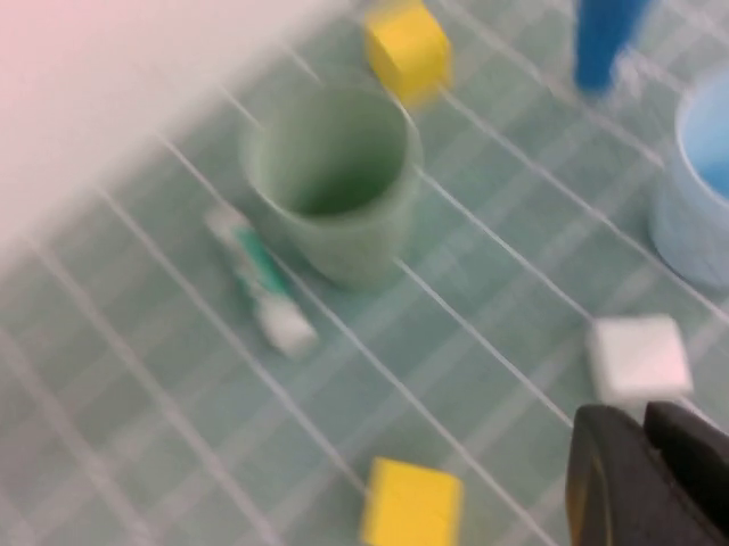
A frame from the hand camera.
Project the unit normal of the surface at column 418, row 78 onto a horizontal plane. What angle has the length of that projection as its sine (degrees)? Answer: ~87°
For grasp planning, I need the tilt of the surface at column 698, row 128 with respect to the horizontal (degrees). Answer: ~81°
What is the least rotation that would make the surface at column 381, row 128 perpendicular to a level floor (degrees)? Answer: ~16°
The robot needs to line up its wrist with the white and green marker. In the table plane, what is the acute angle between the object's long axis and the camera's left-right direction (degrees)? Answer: ~60°
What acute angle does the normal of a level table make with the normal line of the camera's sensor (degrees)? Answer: ~27°
